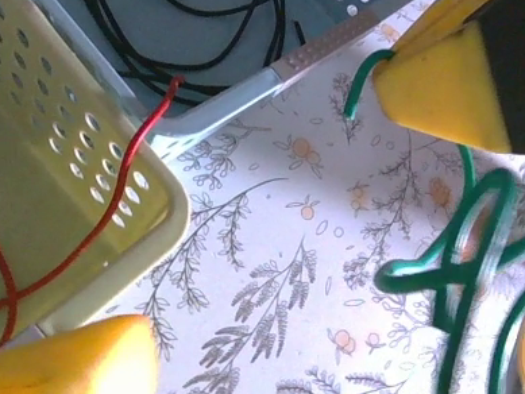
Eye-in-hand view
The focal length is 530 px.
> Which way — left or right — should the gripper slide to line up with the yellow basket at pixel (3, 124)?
Left
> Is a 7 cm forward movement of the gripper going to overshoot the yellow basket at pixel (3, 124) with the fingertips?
No
